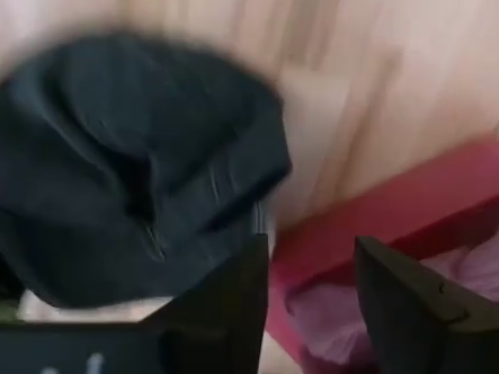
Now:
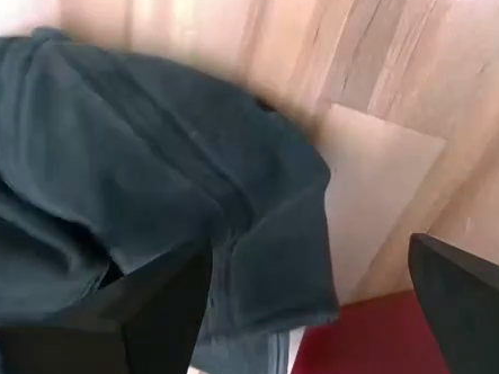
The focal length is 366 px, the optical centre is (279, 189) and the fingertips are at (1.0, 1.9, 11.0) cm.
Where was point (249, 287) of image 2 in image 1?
[240, 171]
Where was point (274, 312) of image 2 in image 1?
[256, 181]
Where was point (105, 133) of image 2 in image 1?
[155, 86]
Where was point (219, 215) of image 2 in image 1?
[220, 135]
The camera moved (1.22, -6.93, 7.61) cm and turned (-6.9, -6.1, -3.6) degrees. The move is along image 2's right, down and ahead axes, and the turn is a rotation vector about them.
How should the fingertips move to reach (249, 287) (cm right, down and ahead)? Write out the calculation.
Match in image 1: (240, 171)
Lens distortion: small
Corrected for the turn = (240, 171) rotated by (6.9, 6.1, 3.6) degrees = (281, 125)
Shift in y = 125 - 287 = -162 px
Pixels from centre = 125 - 189 = -64 px
Depth = (focal length * move down - pixels from centre * move ahead) / shift = (366 * (-6.93) - (-64) * 7.61) / (-162) = (-2536.38 - (-487.04)) / (-162) = -2049.34 / (-162) = 12.7 cm
Right of the camera = (x - centre x) * depth / focal length = (249 - 279) * 12.7 / 366 = -1.0 cm
Down from the camera = (y - centre y) * depth / focal length = (287 - 189) * 12.7 / 366 = 3.4 cm
Offset = (right, down, depth) - fingertips = (-1.0, 3.4, 12.7) - (1.0, 1.9, 11.0) = (-2.0, 1.5, 1.7) cm
If I closed now, would that point be between the fingertips? no
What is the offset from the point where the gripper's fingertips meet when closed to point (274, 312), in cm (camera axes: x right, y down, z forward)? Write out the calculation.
Match in image 1: (256, 181)
Lens distortion: small
Corrected for the turn = (256, 181) rotated by (6.9, 6.1, 3.6) degrees = (297, 136)
Shift in y = 136 - 312 = -176 px
Pixels from centre = 136 - 189 = -53 px
Depth = (focal length * move down - pixels from centre * move ahead) / shift = (366 * (-6.93) - (-53) * 7.61) / (-176) = (-2536.38 - (-403.33)) / (-176) = -2133.05 / (-176) = 12.1 cm
Right of the camera = (x - centre x) * depth / focal length = (274 - 279) * 12.1 / 366 = -0.2 cm
Down from the camera = (y - centre y) * depth / focal length = (312 - 189) * 12.1 / 366 = 4.1 cm
Offset = (right, down, depth) - fingertips = (-0.2, 4.1, 12.1) - (1.0, 1.9, 11.0) = (-1.2, 2.2, 1.1) cm
If I closed now, would that point be between the fingertips? no
